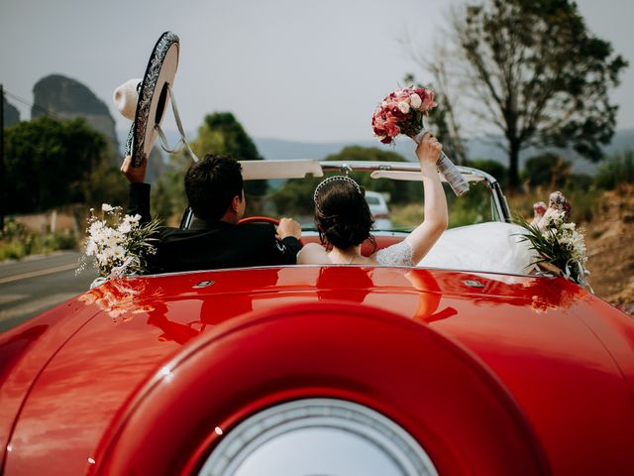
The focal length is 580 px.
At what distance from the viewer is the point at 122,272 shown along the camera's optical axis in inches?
82.7

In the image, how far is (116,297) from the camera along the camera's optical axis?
5.77 ft

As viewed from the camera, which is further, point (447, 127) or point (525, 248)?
point (447, 127)

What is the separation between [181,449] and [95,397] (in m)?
0.32

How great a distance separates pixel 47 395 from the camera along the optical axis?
4.50ft

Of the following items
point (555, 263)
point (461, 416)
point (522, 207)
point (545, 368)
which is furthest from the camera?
point (522, 207)

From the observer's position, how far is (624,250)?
9.20 m

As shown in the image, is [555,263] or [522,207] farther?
[522,207]

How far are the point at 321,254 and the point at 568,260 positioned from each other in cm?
95

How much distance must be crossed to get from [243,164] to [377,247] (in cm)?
108

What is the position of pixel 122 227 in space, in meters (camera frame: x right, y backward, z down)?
(-0.72, -2.14, -0.04)

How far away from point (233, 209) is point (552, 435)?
1.40m

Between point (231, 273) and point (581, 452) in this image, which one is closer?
point (581, 452)

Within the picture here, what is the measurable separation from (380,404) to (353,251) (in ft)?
3.69

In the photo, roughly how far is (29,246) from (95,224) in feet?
75.2

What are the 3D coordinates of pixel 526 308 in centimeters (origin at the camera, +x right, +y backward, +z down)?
(58, -160, 20)

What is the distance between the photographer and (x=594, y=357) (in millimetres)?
1438

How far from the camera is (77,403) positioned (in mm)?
1321

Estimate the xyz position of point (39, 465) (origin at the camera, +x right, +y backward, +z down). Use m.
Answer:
(-0.60, -1.25, 0.49)

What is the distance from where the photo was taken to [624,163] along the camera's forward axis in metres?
11.9

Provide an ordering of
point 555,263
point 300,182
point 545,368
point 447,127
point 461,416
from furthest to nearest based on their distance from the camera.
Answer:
1. point 447,127
2. point 300,182
3. point 555,263
4. point 545,368
5. point 461,416

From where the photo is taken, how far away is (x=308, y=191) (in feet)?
14.7

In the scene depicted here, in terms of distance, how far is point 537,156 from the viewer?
1878 cm
